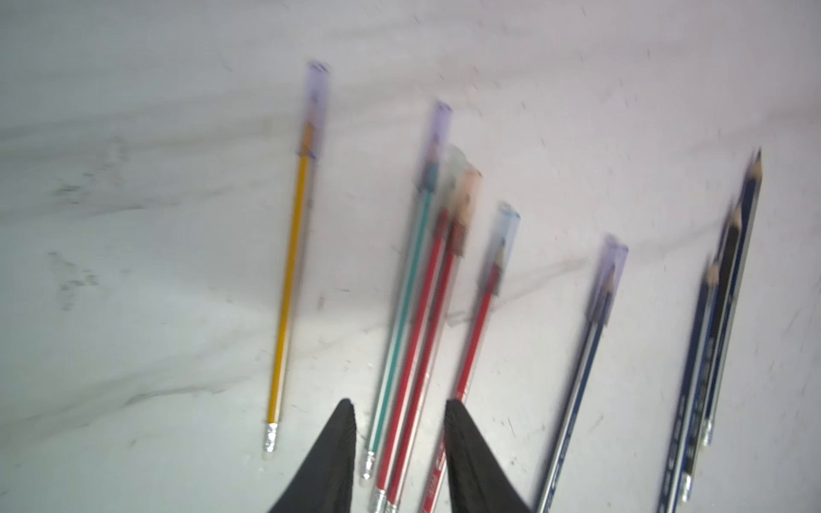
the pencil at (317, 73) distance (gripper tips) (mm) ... 168
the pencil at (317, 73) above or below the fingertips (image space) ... above
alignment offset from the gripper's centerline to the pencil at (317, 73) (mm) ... left 49 and up 99
